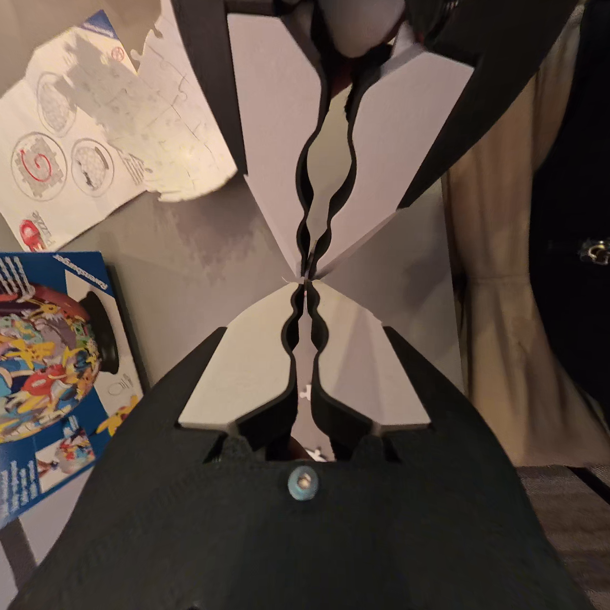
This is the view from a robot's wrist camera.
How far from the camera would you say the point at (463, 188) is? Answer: About 9 in from the camera.
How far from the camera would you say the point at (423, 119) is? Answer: About 3 in from the camera.
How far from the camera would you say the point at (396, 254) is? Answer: About 9 in from the camera.
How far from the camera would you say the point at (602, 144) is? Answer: About 6 in from the camera.
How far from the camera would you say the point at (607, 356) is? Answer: About 7 in from the camera.
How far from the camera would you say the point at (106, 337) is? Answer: About 10 in from the camera.
